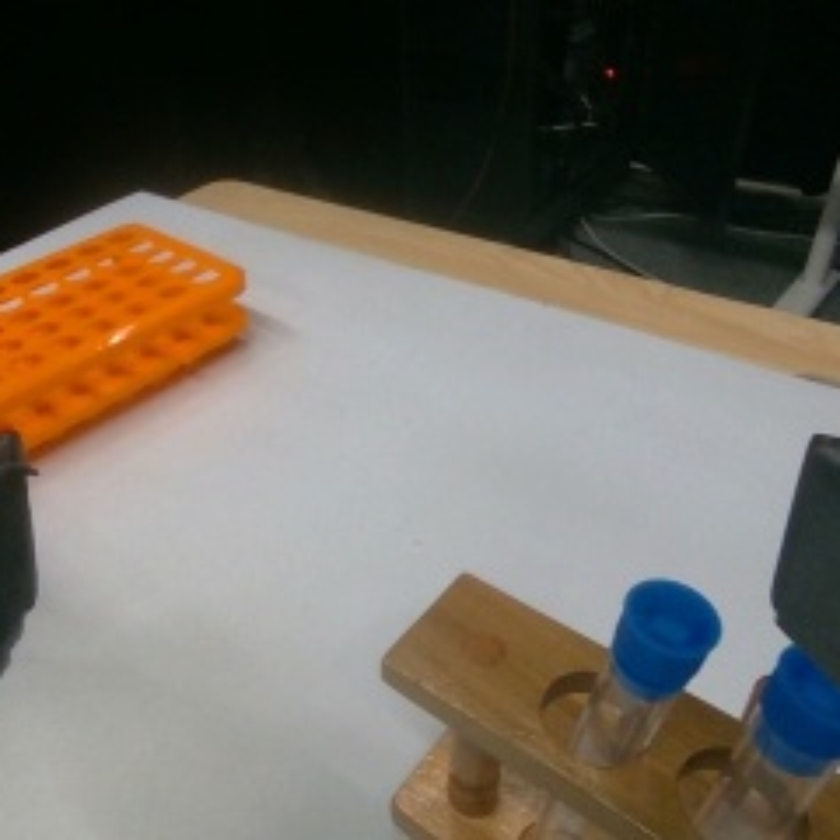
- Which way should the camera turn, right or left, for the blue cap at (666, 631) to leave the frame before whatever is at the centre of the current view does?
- Left
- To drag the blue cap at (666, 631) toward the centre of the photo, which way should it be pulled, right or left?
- Left
